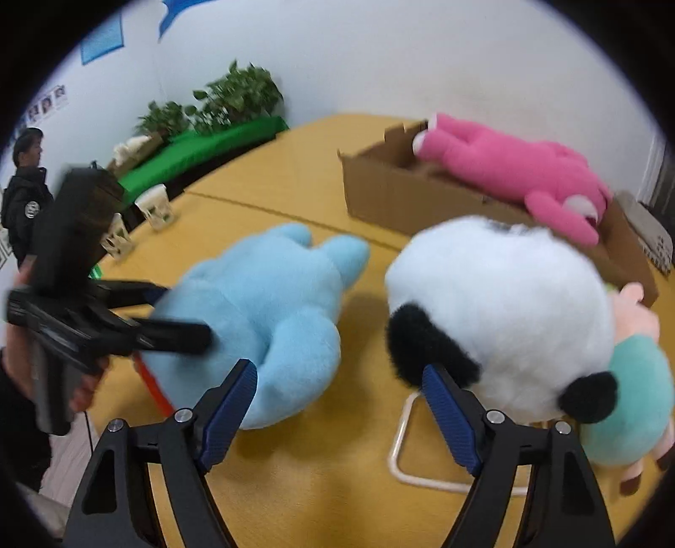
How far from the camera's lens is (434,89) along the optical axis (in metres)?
0.69

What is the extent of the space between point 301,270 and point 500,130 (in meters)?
0.97

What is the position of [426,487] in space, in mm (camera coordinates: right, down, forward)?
(65, 147, 143)

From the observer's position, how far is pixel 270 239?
0.600 ft

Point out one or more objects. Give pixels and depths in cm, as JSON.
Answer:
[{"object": "pink plush", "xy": [519, 173], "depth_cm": 30.4}, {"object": "cardboard box", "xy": [379, 189], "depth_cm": 30.2}]

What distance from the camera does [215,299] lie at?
0.493 ft

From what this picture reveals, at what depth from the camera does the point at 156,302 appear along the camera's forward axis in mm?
177

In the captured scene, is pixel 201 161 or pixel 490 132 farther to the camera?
pixel 201 161

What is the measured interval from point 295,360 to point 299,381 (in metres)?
0.01

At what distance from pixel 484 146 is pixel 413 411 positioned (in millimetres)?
402

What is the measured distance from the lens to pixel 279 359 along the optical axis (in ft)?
0.45

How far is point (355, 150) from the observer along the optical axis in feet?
1.88

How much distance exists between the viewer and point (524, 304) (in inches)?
3.55

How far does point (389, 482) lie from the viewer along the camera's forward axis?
0.15 metres

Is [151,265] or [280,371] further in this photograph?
[151,265]

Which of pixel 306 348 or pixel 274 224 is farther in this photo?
pixel 274 224

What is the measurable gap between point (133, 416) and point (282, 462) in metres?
0.17

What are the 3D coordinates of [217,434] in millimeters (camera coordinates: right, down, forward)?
(-41, 49, 71)
